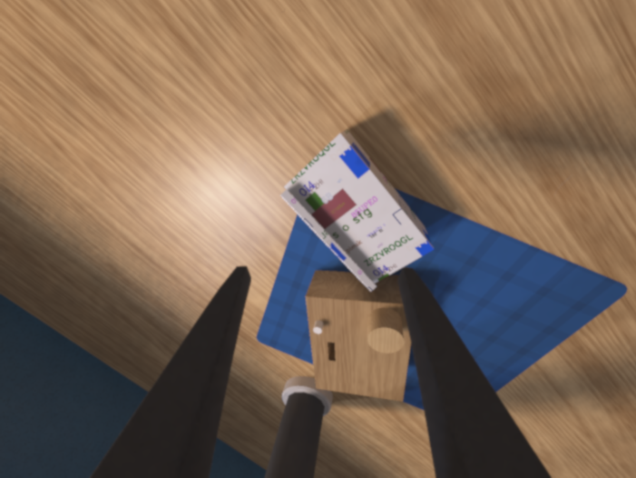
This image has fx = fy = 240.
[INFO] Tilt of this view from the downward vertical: 30 degrees
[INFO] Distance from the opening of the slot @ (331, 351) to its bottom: 1.3 centimeters
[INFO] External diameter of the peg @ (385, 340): 3.6 centimeters
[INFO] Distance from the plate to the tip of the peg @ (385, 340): 2.8 centimeters
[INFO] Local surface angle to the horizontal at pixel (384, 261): 0 degrees
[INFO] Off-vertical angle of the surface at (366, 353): 90 degrees
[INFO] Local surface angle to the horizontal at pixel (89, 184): 0 degrees
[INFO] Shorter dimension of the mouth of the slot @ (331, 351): 0.9 centimeters
